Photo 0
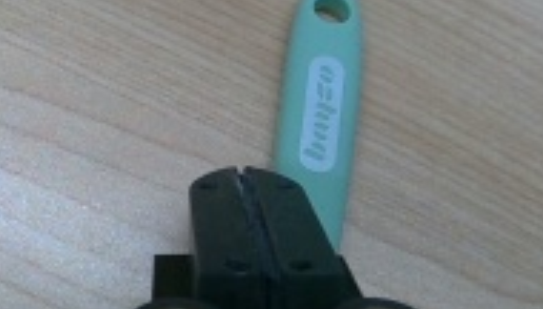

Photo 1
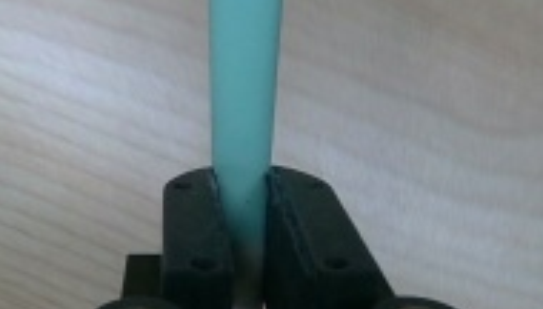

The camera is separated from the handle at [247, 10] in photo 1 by 8.2 cm.
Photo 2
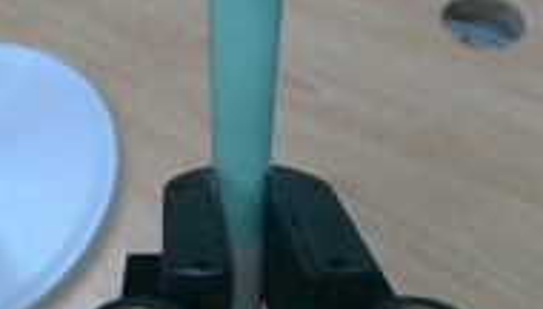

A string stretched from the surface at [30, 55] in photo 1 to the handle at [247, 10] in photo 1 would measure 10.0 cm.
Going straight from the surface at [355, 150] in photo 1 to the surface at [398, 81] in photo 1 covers 2.1 cm.
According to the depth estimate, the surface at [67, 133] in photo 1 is 15.9 cm from the camera.
